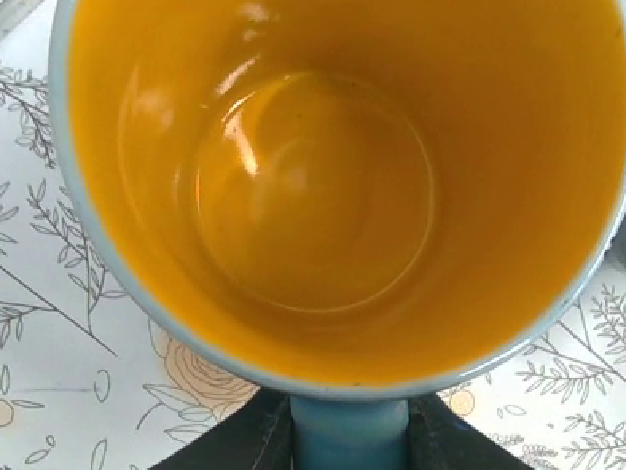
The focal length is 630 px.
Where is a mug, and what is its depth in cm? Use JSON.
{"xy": [349, 133], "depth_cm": 15.6}
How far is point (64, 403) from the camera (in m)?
0.209
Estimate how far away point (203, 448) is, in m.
0.090
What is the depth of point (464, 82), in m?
0.129
